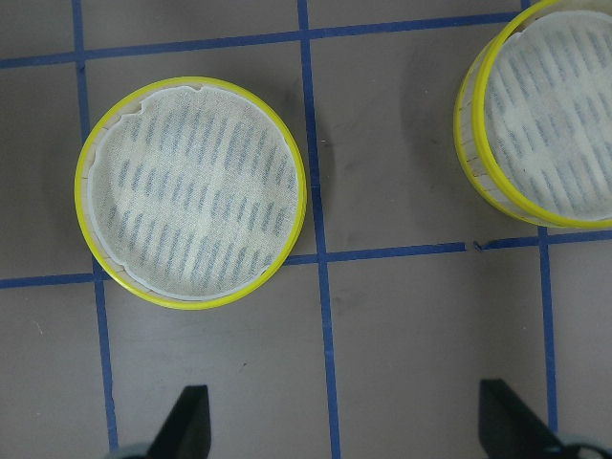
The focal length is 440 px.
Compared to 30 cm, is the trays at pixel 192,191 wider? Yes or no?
No.
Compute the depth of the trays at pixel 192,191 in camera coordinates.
The trays at pixel 192,191 sits about 44.4 cm away.
